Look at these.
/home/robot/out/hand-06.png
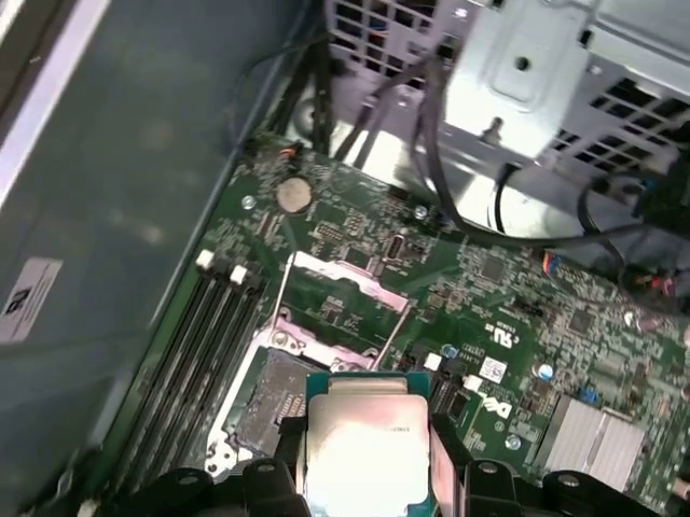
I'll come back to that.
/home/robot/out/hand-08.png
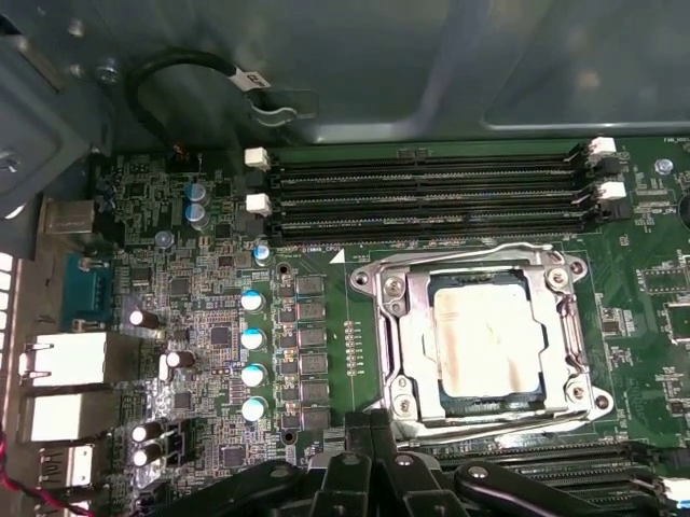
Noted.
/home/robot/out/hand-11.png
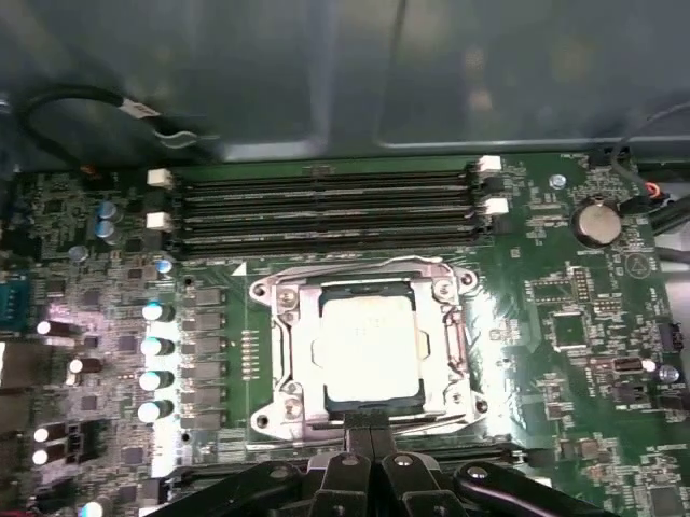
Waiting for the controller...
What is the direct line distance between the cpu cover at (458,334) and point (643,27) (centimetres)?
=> 12.7
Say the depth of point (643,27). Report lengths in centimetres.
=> 13.6
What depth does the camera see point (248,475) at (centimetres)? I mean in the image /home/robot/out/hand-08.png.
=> 10.1
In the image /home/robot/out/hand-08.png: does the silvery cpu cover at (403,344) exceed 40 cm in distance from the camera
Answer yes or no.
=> no
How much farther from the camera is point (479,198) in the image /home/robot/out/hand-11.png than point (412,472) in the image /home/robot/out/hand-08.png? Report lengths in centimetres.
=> 9.1
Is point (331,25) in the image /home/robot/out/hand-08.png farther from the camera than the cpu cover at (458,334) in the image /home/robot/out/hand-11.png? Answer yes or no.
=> no
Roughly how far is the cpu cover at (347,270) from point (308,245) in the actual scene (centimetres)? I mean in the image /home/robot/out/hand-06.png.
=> 2.7
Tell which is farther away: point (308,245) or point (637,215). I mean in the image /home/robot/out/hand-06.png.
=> point (308,245)
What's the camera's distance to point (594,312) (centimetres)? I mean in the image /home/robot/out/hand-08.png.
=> 18.1
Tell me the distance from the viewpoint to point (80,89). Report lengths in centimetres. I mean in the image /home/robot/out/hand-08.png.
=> 13.1
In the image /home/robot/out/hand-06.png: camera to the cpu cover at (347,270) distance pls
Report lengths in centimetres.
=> 24.9
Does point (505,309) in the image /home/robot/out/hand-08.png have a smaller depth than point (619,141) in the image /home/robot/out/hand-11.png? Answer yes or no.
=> yes
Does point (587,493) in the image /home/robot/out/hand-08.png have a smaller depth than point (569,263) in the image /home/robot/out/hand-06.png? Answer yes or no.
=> yes
